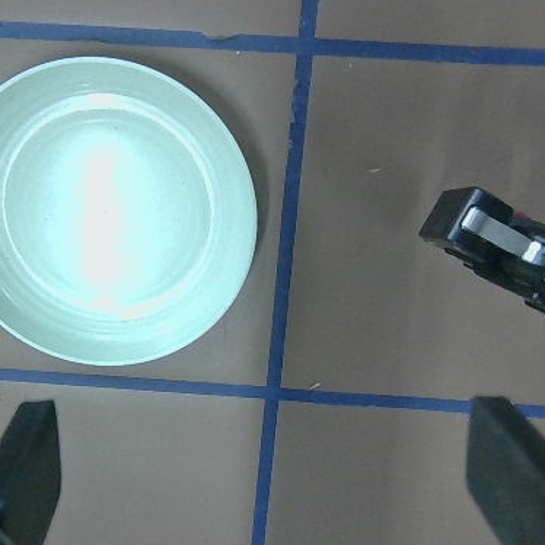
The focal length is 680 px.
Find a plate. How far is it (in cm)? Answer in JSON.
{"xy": [99, 198], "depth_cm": 43.8}
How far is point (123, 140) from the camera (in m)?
0.425
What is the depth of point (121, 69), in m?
0.399
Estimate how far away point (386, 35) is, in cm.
40.7
